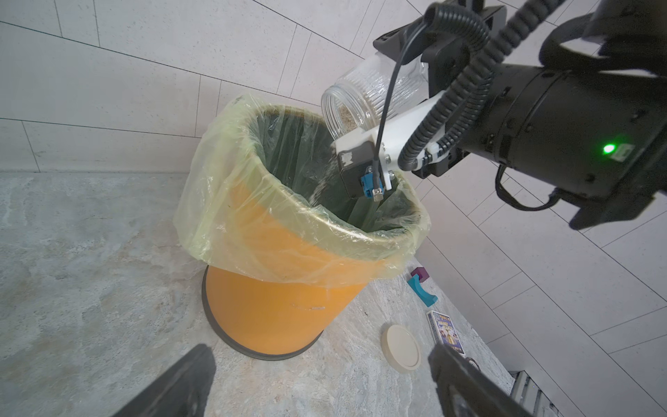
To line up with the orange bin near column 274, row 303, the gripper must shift left.
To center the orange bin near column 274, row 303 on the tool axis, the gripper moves 0.055 m to the left and 0.107 m down.
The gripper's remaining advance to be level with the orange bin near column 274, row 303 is 0.127 m.
